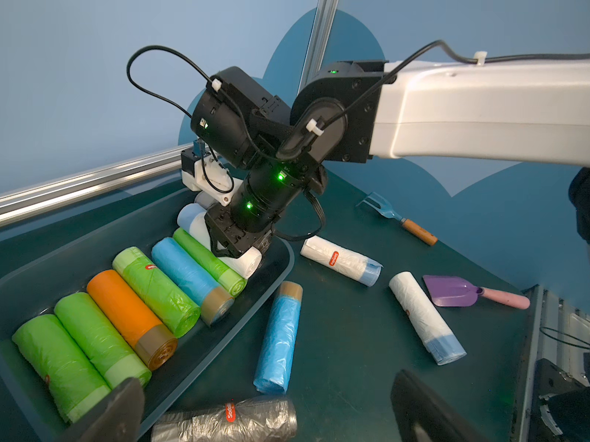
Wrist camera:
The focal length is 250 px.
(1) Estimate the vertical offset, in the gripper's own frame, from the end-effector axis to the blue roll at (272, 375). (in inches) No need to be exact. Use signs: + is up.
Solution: -7
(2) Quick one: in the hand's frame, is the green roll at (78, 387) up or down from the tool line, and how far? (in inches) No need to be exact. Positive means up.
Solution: -6
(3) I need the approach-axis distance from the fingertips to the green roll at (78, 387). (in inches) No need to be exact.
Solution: 4
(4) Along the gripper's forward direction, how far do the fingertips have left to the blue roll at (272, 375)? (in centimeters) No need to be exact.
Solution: 14
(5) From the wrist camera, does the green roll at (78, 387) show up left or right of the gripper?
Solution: left
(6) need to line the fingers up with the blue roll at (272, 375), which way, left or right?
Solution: right
